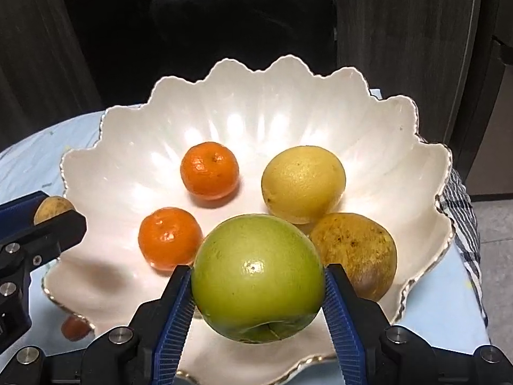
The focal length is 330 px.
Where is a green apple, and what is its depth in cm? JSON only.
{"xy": [257, 277], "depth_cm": 9.6}
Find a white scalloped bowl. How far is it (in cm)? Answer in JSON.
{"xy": [275, 109], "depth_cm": 30.9}
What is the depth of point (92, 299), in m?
0.179
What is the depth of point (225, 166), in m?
0.250
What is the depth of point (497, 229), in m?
0.745
